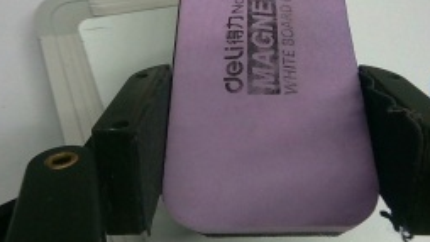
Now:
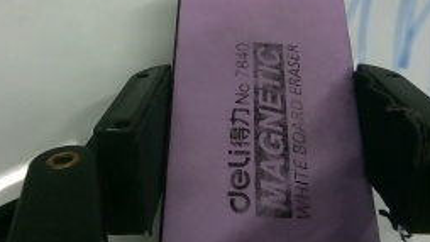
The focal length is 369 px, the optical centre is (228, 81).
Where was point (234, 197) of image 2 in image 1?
moved
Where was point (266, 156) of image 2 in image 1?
moved
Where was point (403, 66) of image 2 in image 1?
out of view
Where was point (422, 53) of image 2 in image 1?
out of view
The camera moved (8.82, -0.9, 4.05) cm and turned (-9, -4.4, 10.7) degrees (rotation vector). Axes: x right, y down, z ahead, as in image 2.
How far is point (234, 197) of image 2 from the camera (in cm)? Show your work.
Match in image 1: it moved, so can't triangulate
Estimated depth ≈ 7.6 cm
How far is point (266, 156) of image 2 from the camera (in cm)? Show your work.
Match in image 1: it moved, so can't triangulate
Estimated depth ≈ 8.0 cm
